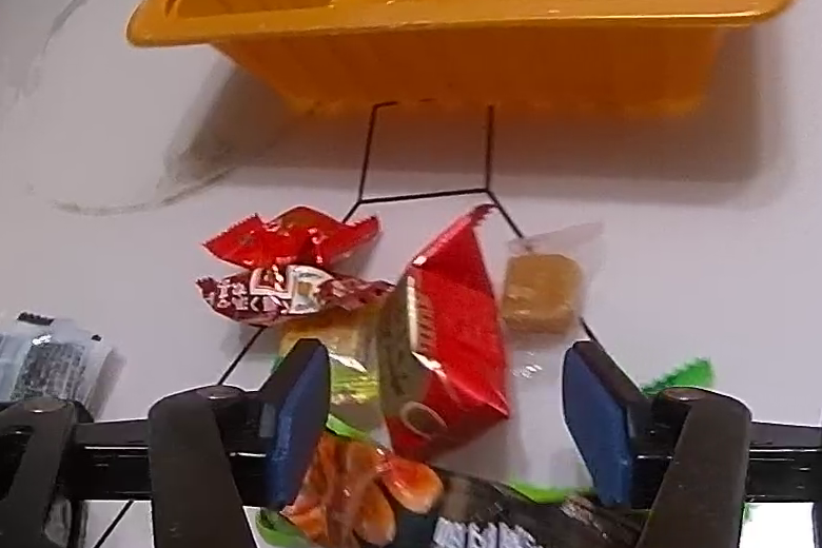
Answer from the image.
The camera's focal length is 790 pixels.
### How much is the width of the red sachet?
0.033 meters

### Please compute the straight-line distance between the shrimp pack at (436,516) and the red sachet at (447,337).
0.046 meters

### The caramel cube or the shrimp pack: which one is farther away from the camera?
The caramel cube

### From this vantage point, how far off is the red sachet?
0.189 meters

